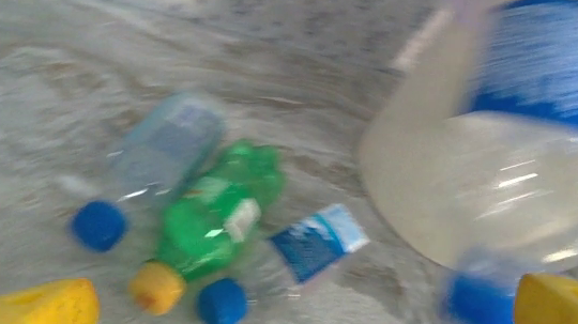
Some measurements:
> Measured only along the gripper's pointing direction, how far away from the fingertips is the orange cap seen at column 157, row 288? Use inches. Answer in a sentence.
Along the gripper's pointing direction, the orange cap seen at column 157, row 288 lies ahead of the fingertips by 4.7 in.
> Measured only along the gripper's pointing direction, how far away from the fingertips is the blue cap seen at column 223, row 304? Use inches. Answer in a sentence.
Along the gripper's pointing direction, the blue cap seen at column 223, row 304 lies ahead of the fingertips by 5.0 in.
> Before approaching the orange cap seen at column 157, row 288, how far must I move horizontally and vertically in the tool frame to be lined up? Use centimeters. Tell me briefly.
It's 8.7 cm to the left and 11.5 cm down.
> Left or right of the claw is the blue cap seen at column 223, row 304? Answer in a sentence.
In the photo, the blue cap seen at column 223, row 304 is found to the left of the gripper.
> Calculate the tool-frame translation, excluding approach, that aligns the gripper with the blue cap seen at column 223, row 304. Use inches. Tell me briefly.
Move 2.0 in to the left and 5.3 in down.
